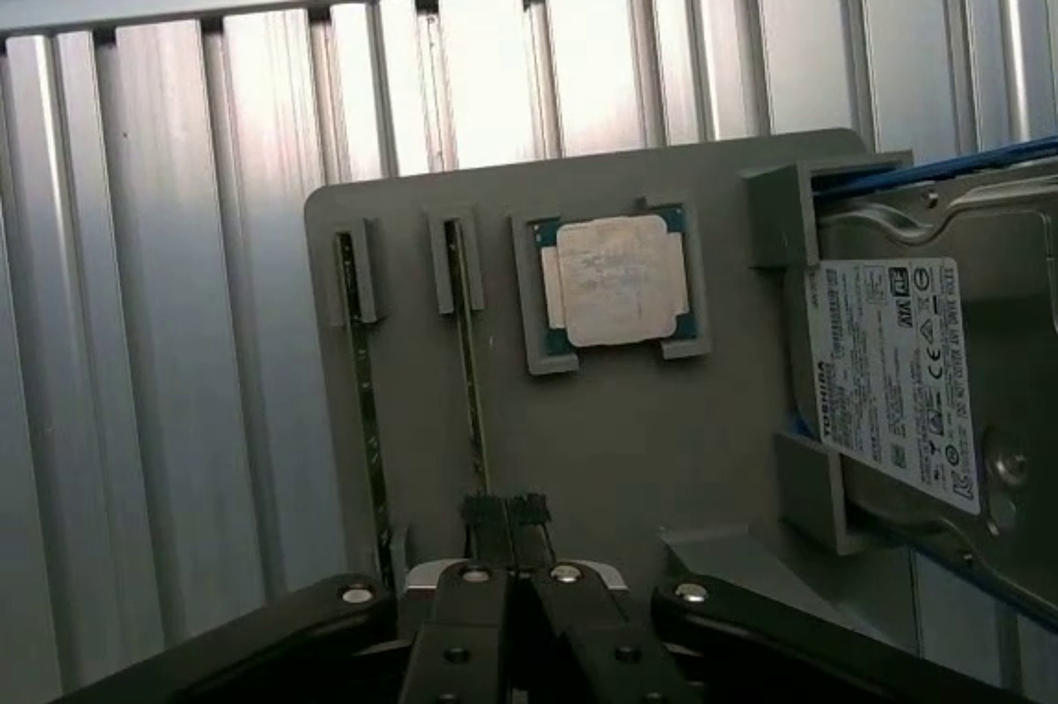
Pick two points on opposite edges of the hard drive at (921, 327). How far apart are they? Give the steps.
Actual size: about 10.0 cm
Edges: (921, 181), (921, 550)
Apparent size = 550 - 181 = 369 px
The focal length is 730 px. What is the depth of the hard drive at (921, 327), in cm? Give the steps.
Depth = focal length * actual size / apparent size = 730 * 10.0 / 369 = 19.8 cm
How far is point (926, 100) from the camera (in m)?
0.273
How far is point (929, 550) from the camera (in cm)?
19.4
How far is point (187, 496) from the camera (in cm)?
26.9
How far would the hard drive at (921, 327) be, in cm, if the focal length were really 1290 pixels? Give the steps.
Depth = focal length * actual size / apparent size = 1290 * 10.0 / 369 = 35.0 cm
